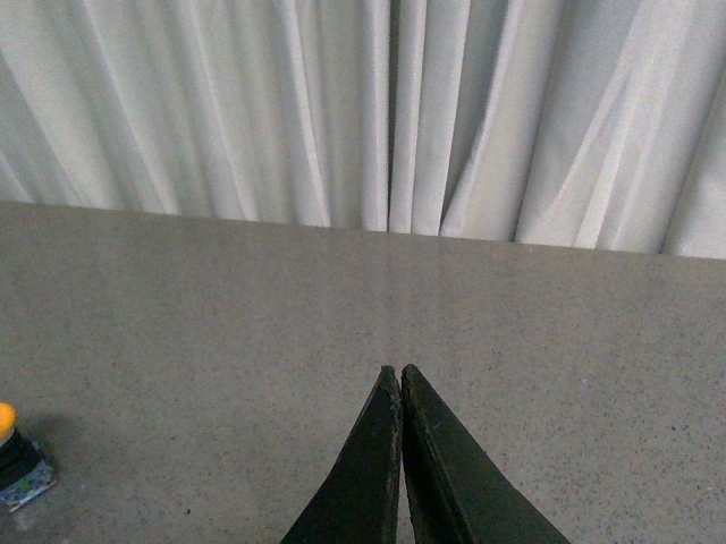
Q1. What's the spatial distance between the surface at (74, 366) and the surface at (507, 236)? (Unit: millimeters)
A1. 550 mm

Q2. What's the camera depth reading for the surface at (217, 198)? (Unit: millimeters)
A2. 703 mm

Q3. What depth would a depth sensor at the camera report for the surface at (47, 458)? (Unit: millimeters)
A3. 349 mm

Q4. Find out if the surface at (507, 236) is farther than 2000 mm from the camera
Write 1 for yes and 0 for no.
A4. 0

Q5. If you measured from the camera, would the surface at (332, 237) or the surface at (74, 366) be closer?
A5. the surface at (74, 366)

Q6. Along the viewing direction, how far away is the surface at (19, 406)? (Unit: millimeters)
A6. 394 mm

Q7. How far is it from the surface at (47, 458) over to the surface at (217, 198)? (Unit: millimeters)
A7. 443 mm

